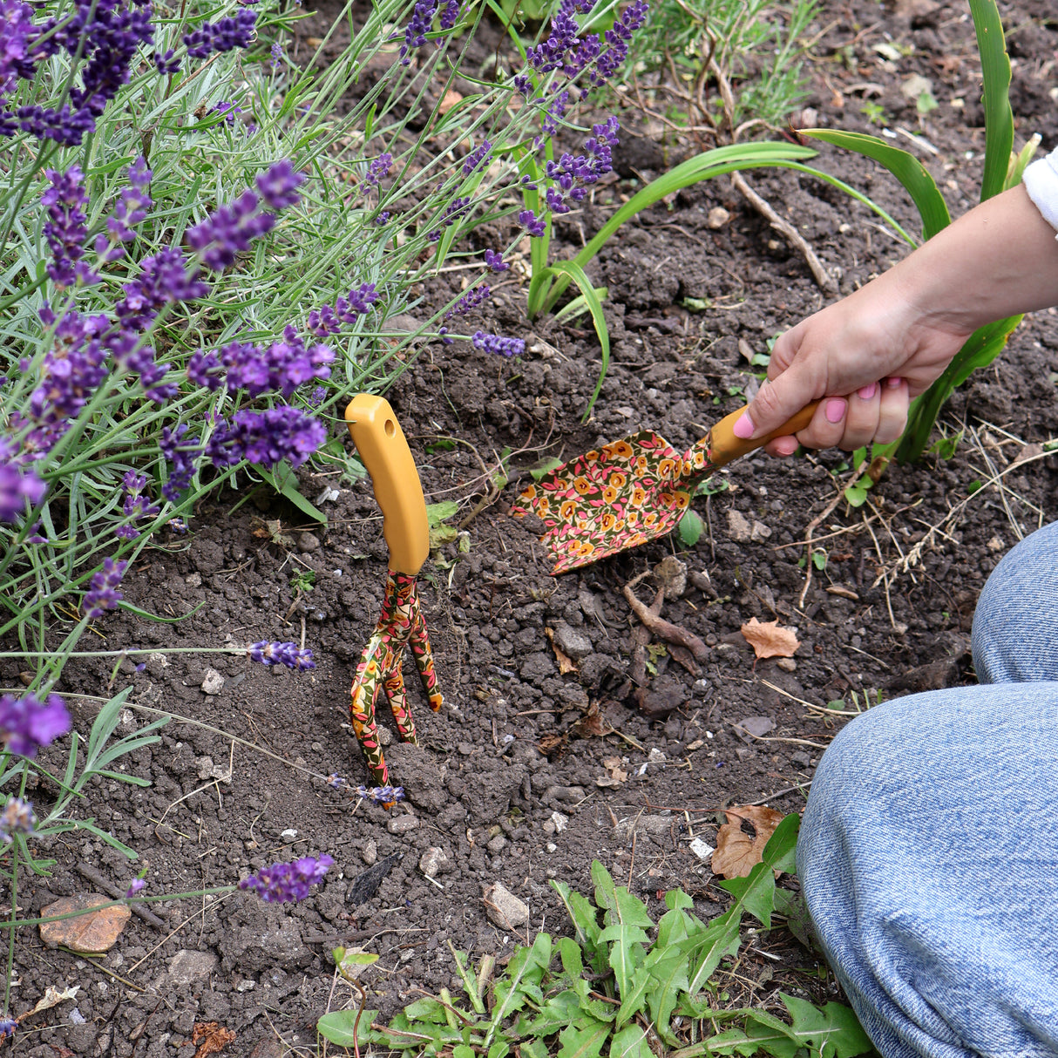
To grasp the purple lavender flower at x=67, y=227, the gripper must open about 2 cm.
From where the picture was taken, the purple lavender flower at x=67, y=227 is about 59 cm away.
Measured along its longest side, the yellow fork handle at x=391, y=480 is about 11 cm.
The longest visible dimension of the purple lavender flower at x=67, y=227 is 5 cm.
